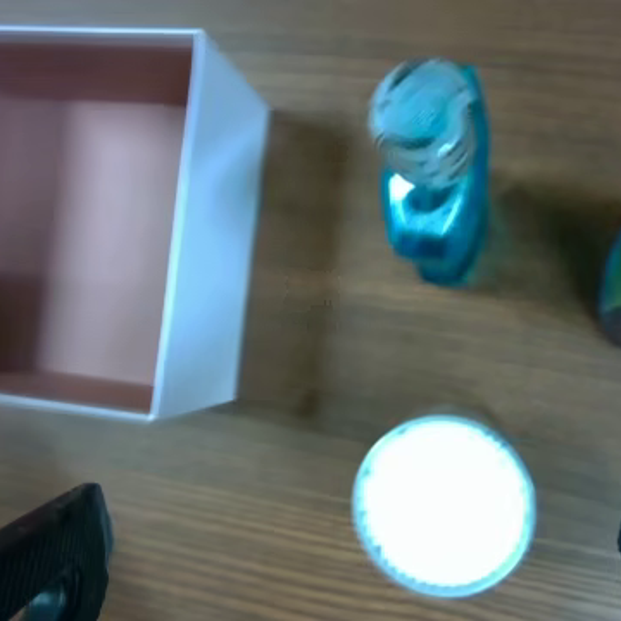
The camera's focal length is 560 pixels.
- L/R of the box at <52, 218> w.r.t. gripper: left
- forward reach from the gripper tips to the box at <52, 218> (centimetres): 29.9
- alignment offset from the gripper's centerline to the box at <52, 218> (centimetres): left 22.6 / down 3.1
